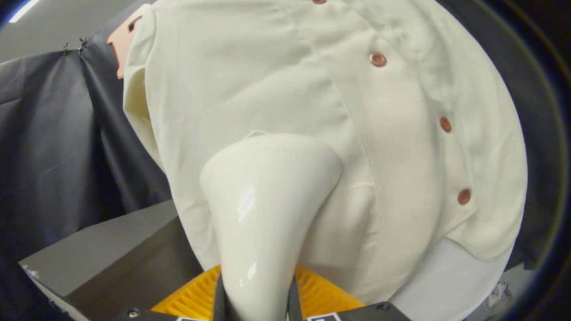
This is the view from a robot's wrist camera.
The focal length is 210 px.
How far does the camera sit from the spot at pixel (173, 62)?
=> 0.178 meters
The spot at pixel (244, 92) is how far from the camera?
=> 0.167 meters
What is the depth value of the steamer at (261, 221)?
=> 0.113 meters
the depth at the spot at pixel (361, 134)?
=> 0.154 meters
Say which is more distant from the camera: the shirt at (293, 98) or the spot at pixel (266, 222).
=> the shirt at (293, 98)
Seen from the camera, which is farther off, the spot at pixel (310, 305) or the spot at pixel (98, 210)?
=> the spot at pixel (98, 210)
